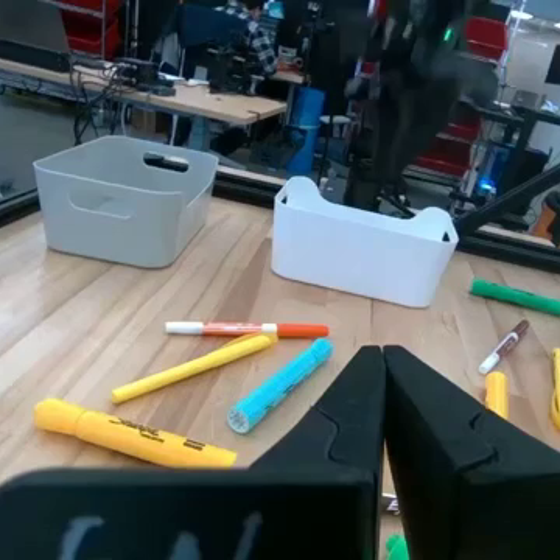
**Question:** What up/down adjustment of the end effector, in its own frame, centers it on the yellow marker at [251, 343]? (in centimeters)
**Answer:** It's 13 cm down in the gripper's frame.

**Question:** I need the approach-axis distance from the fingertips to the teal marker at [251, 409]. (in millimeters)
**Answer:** 181 mm more.

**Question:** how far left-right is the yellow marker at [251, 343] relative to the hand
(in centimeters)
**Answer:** Approximately 8 cm to the left.

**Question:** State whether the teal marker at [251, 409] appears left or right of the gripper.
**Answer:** That's left.

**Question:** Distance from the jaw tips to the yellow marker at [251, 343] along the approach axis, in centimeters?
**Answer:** Looks like 27 cm.

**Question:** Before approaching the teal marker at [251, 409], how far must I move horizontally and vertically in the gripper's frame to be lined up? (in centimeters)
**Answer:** Move 7 cm to the left and 13 cm down.

